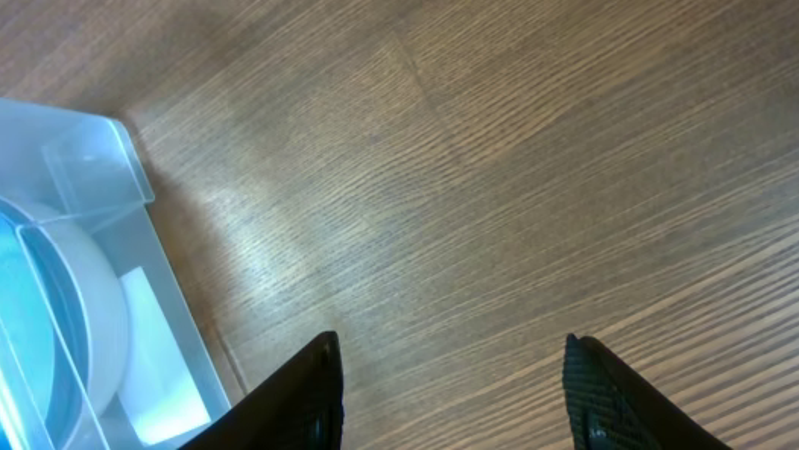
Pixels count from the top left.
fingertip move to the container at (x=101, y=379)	231mm to the left, 174mm down, 152mm forward
